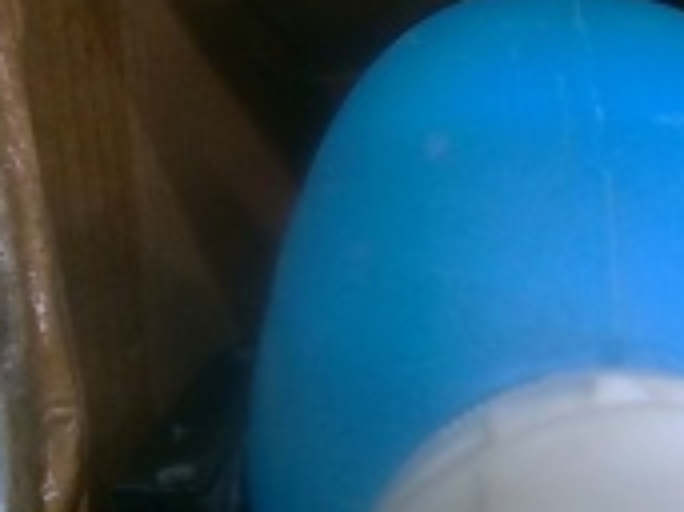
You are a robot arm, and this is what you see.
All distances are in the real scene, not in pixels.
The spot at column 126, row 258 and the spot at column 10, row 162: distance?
13 millimetres.
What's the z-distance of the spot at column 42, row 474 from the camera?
69 millimetres.
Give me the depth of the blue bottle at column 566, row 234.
71 millimetres.
